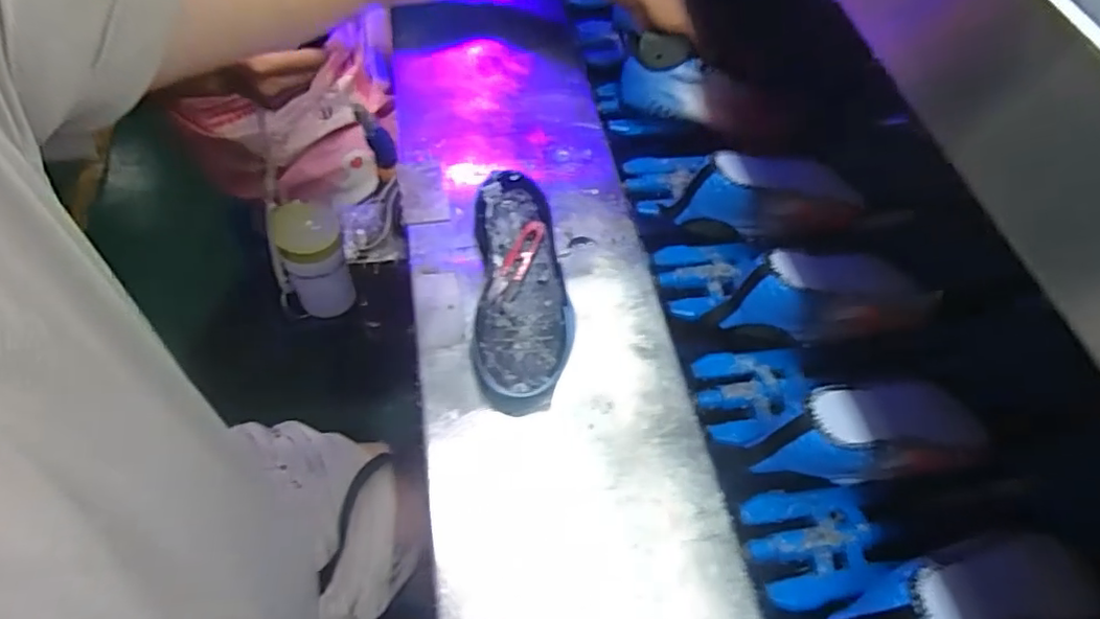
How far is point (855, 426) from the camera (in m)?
0.509
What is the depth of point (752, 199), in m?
0.662
